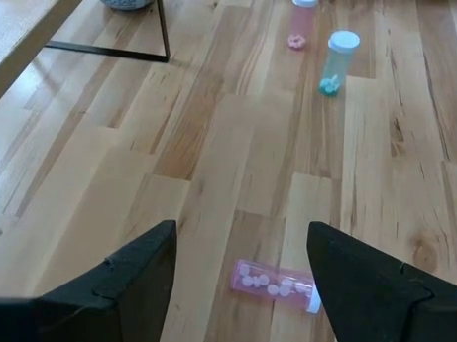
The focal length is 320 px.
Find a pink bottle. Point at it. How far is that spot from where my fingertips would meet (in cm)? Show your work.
Where the fingertips would meet: at (249, 237), depth ≈ 11.0 cm
Pink bottle: at (284, 285), depth ≈ 23.7 cm
Forward = object depth - fingertip depth = 23.7 - 11.0 = 12.7 cm
Right of the fingertips ≈ 3.8 cm
Down from the fingertips ≈ 5.8 cm
Straight-line distance = sqrt(forward^2 + right^2 + down^2) = sqrt(12.7^2 + 3.8^2 + 5.8^2) = 14.5 cm
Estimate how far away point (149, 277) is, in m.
0.073
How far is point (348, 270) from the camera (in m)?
0.081
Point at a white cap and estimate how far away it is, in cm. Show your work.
Position in the image: (343, 43)
Edges: (331, 35), (356, 47)
Apparent size = sqrt((356 - 331)^2 + (47 - 35)^2) = 28 px
Physical size ≈ 2.6 cm
Distance from the camera = focal length * physical size / apparent size = 320 * 2.6 / 28 = 29.7 cm
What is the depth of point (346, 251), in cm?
8.3
